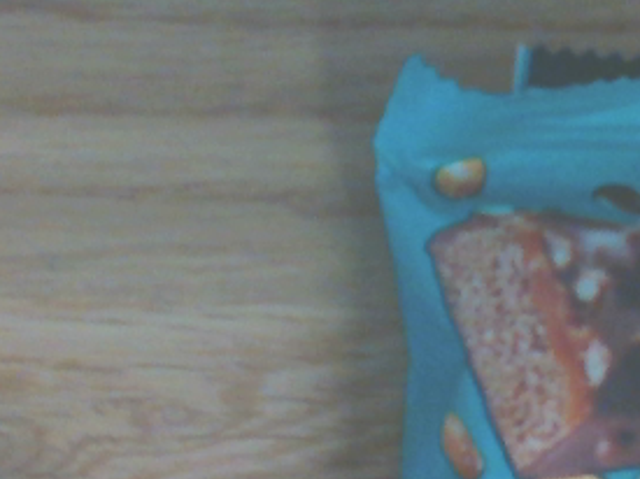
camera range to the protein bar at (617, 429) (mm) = 146
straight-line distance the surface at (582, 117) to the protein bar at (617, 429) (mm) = 32
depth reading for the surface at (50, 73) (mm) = 163
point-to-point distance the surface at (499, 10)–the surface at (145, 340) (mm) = 57
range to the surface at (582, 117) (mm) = 147
